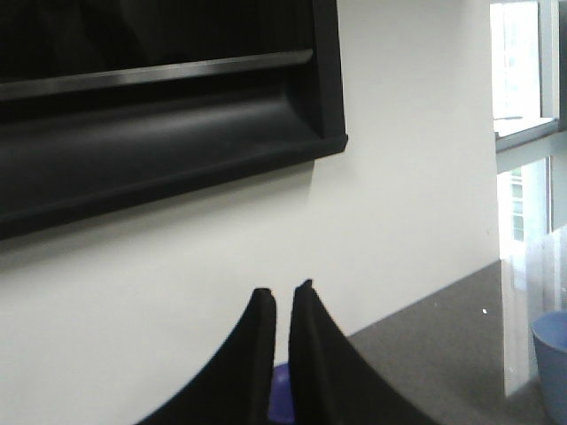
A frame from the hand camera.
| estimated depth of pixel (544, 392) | 47.2 centimetres |
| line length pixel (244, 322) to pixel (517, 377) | 56.5 centimetres |
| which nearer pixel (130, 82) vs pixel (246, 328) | pixel (246, 328) |
